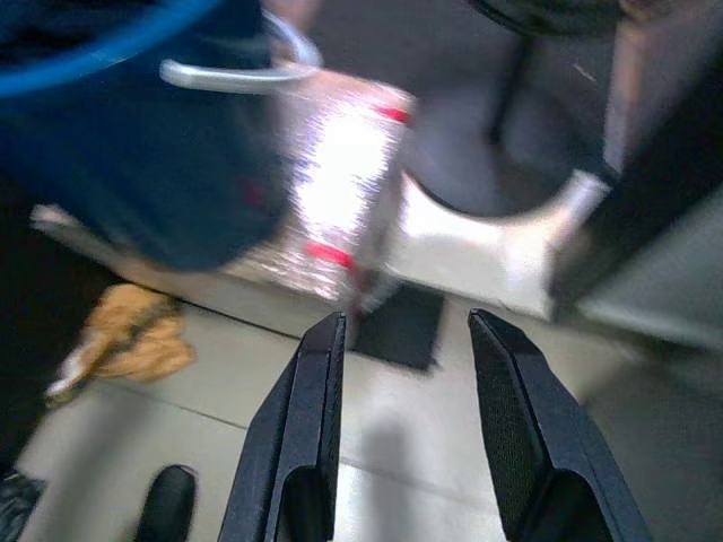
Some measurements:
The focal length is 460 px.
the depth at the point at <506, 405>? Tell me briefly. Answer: The z-distance from the camera to the point at <506, 405> is 8.4 centimeters.
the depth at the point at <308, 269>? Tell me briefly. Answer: The z-distance from the camera to the point at <308, 269> is 51.3 centimeters.
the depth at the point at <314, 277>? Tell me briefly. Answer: The z-distance from the camera to the point at <314, 277> is 51.0 centimeters.
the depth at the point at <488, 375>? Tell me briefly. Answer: The z-distance from the camera to the point at <488, 375> is 9.8 centimeters.
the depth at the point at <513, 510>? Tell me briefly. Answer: The z-distance from the camera to the point at <513, 510> is 7.9 centimeters.
